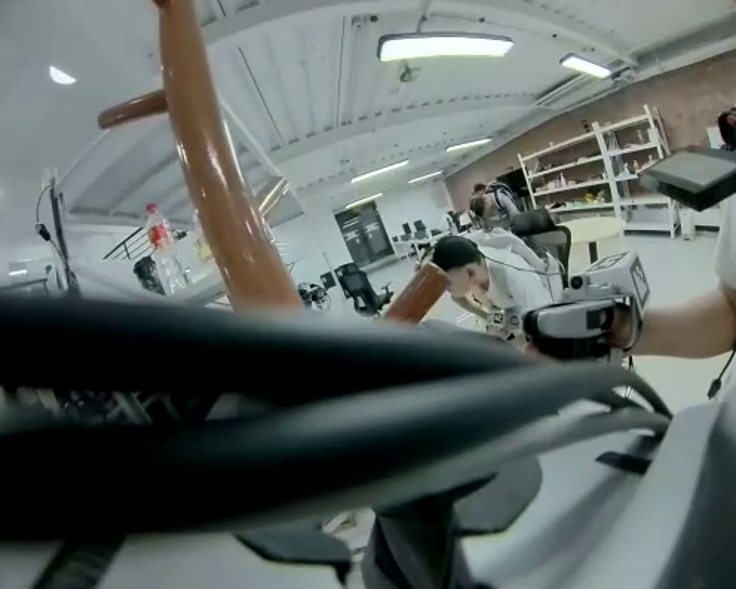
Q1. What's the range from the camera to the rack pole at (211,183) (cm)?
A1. 9 cm

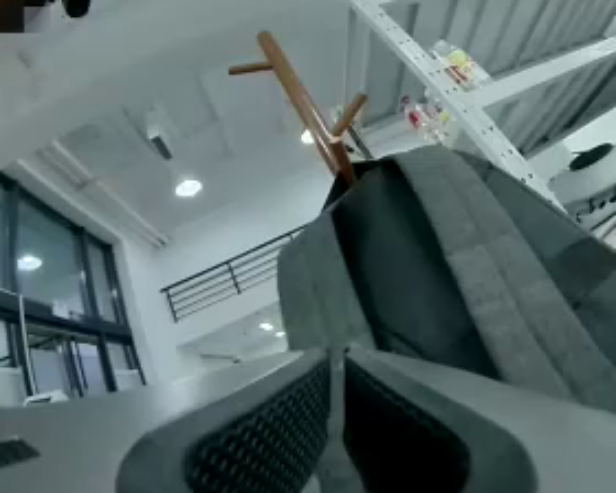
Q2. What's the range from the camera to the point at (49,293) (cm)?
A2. 361 cm

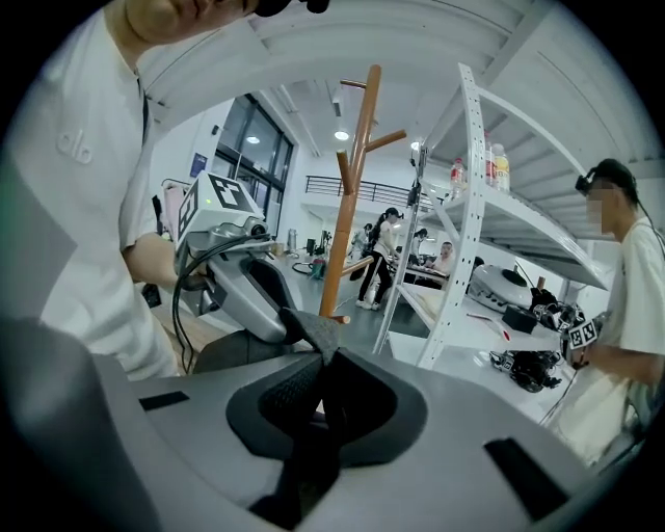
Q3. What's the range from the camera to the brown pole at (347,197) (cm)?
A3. 29 cm

